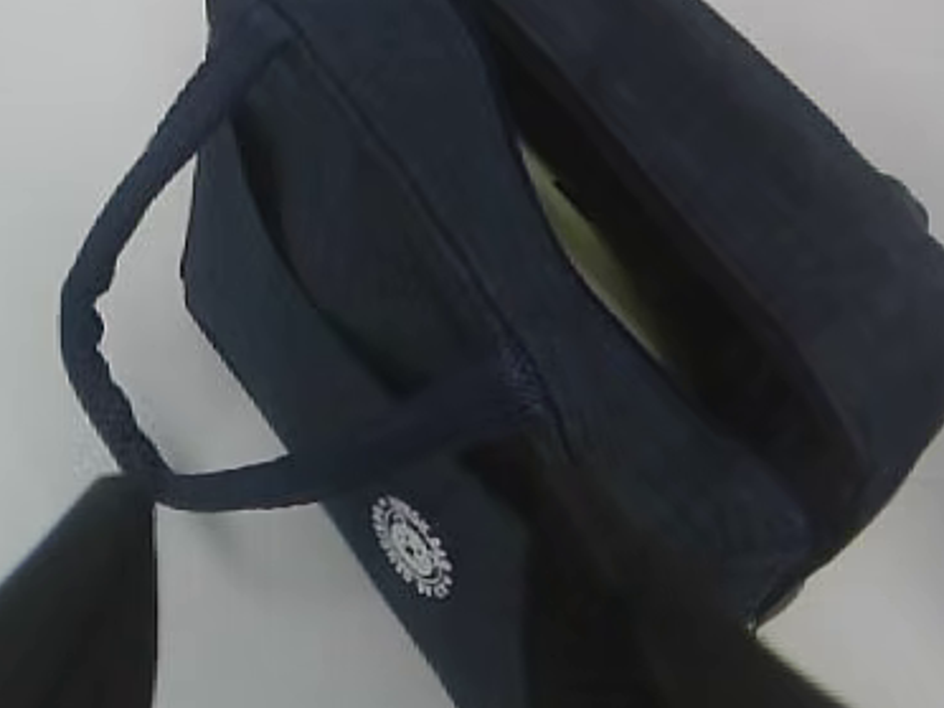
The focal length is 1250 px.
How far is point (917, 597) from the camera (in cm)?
43.0
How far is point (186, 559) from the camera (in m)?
0.43
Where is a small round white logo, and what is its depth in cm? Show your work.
Position in the image: (404, 534)
Edge pixels: (380, 497), (444, 598)
Size in the image = sqrt((444 - 380)^2 + (598 - 497)^2) = 120 px
Real size: about 3.4 cm
Distance from the camera = focal length * real size / size in the image = 1250 * 3.4 / 120 = 35.4 cm
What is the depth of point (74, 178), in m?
0.52
